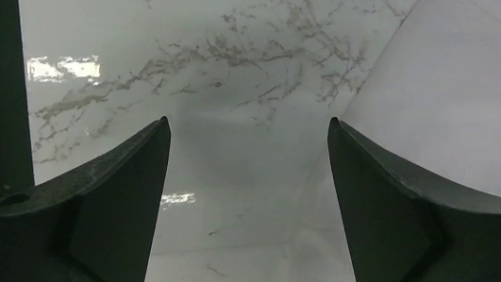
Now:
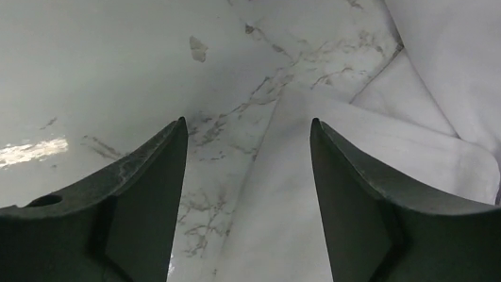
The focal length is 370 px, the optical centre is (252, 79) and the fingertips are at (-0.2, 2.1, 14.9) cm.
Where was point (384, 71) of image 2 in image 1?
out of view
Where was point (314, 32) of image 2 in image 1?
out of view
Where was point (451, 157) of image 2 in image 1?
out of view
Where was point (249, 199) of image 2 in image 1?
[386, 64]
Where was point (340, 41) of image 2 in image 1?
out of view
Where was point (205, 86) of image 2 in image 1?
out of view
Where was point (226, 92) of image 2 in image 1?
out of view
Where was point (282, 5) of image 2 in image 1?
out of view
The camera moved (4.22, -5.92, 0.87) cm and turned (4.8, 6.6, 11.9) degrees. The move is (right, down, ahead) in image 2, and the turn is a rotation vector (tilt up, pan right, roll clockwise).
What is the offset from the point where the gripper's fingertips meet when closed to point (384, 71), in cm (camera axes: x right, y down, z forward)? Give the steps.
Match in image 1: out of view, so can't triangulate
Depth by eye ≈ 18.9 cm
Right of the camera = (x − centre x) × depth / focal length = (384 − 252) × 18.9 / 370 = 6.7 cm
Down from the camera = (y − centre y) × depth / focal length = (71 − 79) × 18.9 / 370 = -0.4 cm
From the fingertips = (right, down, depth) − fingertips = (6.7, -0.4, 18.9) − (-0.2, 2.1, 14.9) = (6.9, -2.5, 4.0) cm
Is that point where the fingertips would close? no
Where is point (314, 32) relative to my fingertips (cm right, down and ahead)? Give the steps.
Match in image 1: out of view, so can't triangulate
Depth by eye ≈ 17.1 cm
Right of the camera = (x − centre x) × depth / focal length = (314 − 252) × 17.1 / 370 = 2.9 cm
Down from the camera = (y − centre y) × depth / focal length = (32 − 79) × 17.1 / 370 = -2.2 cm
From the fingertips = (right, down, depth) − fingertips = (2.9, -2.2, 17.1) − (-0.2, 2.1, 14.9) = (3.1, -4.3, 2.2) cm
Is that point where the fingertips would close? no
